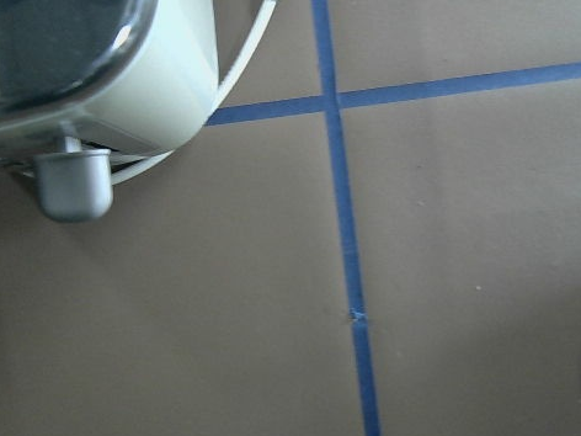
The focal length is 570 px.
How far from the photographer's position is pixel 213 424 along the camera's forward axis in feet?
1.166

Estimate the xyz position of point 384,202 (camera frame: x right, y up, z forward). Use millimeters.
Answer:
(58, 10, 353)

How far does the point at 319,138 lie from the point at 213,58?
79 millimetres

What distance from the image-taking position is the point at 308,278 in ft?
1.161

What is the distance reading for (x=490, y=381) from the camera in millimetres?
356

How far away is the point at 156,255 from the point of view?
0.353 metres

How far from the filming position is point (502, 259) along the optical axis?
35.5cm

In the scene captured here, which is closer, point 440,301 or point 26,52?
point 26,52

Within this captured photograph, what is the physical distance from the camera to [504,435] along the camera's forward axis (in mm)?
357

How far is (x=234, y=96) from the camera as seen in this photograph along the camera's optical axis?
1.151 ft

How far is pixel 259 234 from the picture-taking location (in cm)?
35.3

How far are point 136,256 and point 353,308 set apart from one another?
0.451 ft

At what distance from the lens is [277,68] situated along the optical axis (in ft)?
1.150

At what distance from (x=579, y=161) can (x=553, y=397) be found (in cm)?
15.0

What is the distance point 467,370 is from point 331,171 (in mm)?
151

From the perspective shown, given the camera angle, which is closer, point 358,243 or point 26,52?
point 26,52

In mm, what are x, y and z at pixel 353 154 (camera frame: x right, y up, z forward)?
(39, 39, 352)

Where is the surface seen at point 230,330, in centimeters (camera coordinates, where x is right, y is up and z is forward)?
(-3.7, -6.9, 35.4)

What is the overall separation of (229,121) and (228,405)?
17.5cm

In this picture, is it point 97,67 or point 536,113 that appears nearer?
point 97,67

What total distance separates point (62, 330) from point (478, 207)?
26.7 cm
